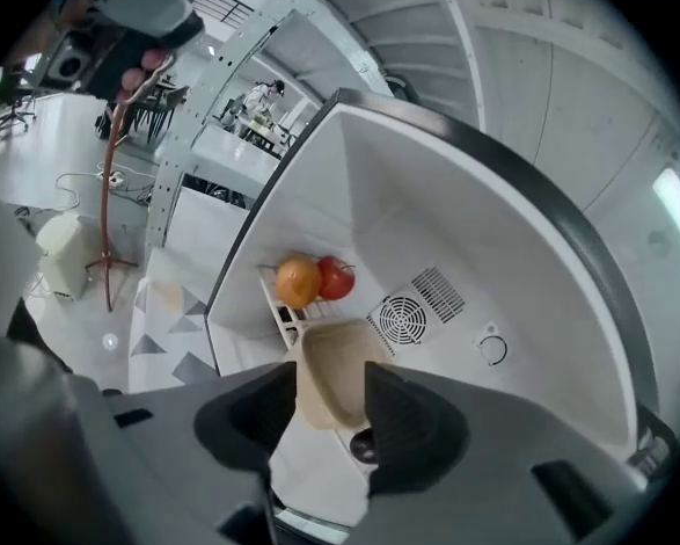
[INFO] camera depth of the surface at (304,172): 7.3 inches
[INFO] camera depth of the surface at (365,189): 9.9 inches
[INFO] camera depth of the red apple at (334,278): 11.6 inches
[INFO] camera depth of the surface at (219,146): 15.6 inches
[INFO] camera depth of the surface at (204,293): 15.1 inches
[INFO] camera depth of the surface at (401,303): 11.3 inches
